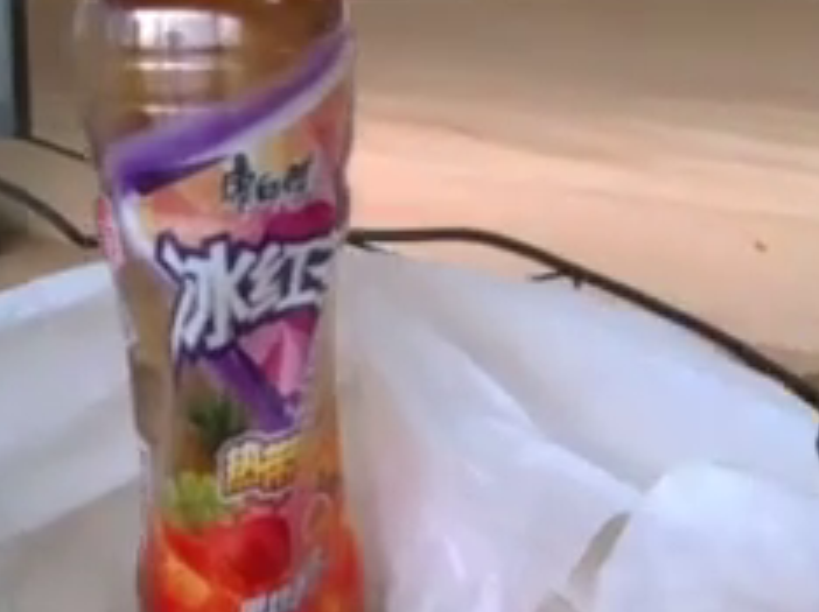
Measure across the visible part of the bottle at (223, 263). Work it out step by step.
Real size ≈ 5.1 cm
Opposite edges: (114, 265), (334, 261)
Size in the image = sqrt((334 - 114)^2 + (265 - 261)^2) = 220 px
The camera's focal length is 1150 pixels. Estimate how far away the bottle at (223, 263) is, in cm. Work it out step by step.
Depth = focal length * real size / size in the image = 1150 * 5.1 / 220 = 26.7 cm
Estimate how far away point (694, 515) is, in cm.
26.8
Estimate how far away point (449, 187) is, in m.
0.56
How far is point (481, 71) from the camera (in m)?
0.53
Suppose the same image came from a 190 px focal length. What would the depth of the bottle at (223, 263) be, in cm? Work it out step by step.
Depth = focal length * real size / size in the image = 190 * 5.1 / 220 = 4.4 cm
